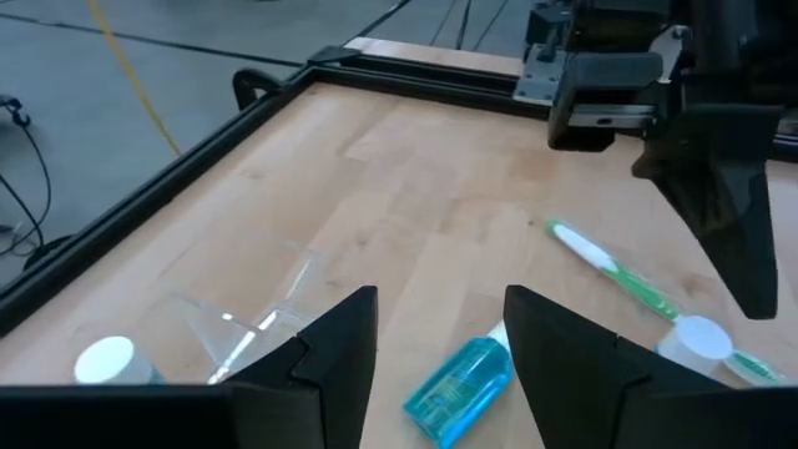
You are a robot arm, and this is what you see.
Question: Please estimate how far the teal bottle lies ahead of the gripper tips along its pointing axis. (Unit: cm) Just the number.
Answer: 8.8

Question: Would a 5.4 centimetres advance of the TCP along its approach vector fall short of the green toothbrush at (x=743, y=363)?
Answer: yes

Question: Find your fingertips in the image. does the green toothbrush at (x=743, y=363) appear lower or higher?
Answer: lower

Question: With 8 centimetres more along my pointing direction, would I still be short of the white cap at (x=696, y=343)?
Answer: no

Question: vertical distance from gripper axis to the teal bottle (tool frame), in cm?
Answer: down: 11.6

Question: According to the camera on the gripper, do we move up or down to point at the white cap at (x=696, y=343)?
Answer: down

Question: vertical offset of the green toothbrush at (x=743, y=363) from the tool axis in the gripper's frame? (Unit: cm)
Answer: down: 11.4

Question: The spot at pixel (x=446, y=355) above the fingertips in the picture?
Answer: no

